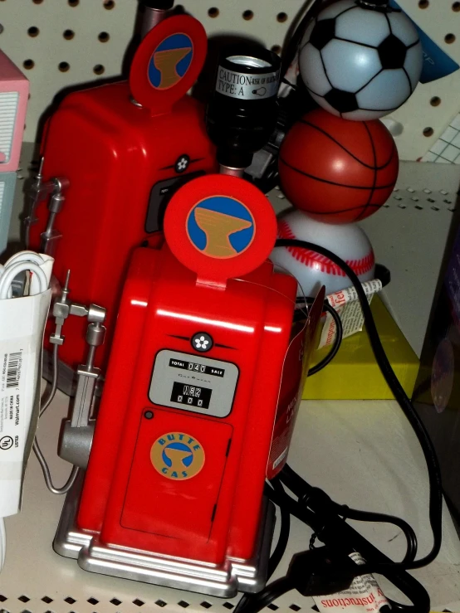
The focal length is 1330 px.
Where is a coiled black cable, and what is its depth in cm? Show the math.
Location: (402, 402)
Endpoints: (320, 245), (439, 549)
Span in the image = √((439 - 320)² + (549 - 245)²) = 326 px
True span ≈ 21.3 cm
Distance = focal length · true span / span in the image = 1330 · 21.3 / 326 = 86.9 cm
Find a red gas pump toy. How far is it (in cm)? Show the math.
Location: (190, 404)
Endpoints: (157, 583), (230, 178)
Span in the image = √((230 - 157)² + (583 - 178)²) = 412 px
True span ≈ 23.2 cm
Distance = focal length · true span / span in the image = 1330 · 23.2 / 412 = 74.9 cm
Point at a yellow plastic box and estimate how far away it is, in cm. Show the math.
Location: (364, 365)
Endpoints: (303, 398), (407, 341)
Span in the image = √((407 - 303)² + (398 - 341)²) = 119 px
True span ≈ 8.3 cm
Distance = focal length · true span / span in the image = 1330 · 8.3 / 119 = 92.8 cm
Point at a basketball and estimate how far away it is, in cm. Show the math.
Location: (338, 167)
Endpoints: (279, 158), (397, 177)
Span in the image = √((397 - 279)² + (177 - 158)²) = 120 px
True span ≈ 8.2 cm
Distance = focal length · true span / span in the image = 1330 · 8.2 / 120 = 90.9 cm
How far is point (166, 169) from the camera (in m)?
0.853
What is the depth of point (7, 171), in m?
0.762
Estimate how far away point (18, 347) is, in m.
0.711
